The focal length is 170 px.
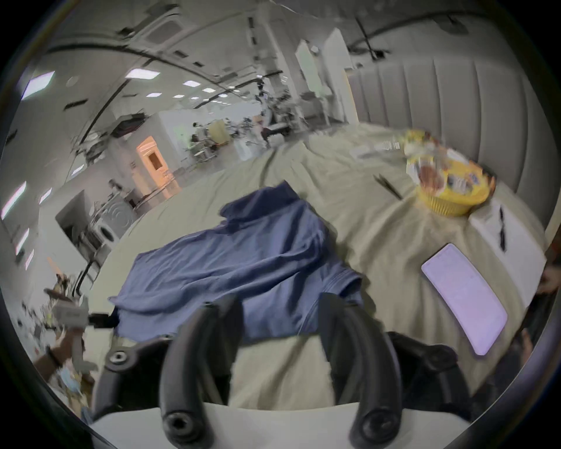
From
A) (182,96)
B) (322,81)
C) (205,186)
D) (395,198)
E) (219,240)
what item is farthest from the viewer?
(182,96)

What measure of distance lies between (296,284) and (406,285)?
145 millimetres

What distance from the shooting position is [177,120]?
5.264m

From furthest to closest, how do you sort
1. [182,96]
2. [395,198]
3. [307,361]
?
1. [182,96]
2. [395,198]
3. [307,361]

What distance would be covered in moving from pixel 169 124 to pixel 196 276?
7.802 metres

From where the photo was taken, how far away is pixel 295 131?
3.465 metres

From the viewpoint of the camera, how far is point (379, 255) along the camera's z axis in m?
0.203

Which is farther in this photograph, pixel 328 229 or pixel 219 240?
pixel 219 240

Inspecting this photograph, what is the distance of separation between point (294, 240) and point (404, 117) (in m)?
0.701

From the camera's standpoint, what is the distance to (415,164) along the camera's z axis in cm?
23.5

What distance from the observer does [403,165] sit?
1.081 feet

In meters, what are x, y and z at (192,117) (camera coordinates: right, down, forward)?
(-3.741, -4.522, 5.402)

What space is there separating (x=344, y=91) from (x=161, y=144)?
22.801 feet

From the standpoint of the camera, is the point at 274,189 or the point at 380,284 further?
the point at 274,189

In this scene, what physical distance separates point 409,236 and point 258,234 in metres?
0.266

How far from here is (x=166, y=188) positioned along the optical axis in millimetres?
4767

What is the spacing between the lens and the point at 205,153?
4.983 meters

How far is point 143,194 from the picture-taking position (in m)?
5.501

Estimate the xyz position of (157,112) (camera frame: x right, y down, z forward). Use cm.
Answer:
(-507.5, -459.9, 449.0)

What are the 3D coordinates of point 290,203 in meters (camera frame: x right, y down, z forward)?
(0.022, -0.046, 0.360)

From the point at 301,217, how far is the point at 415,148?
356 mm

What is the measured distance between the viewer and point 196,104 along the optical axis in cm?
515.9

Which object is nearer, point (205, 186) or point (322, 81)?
point (205, 186)
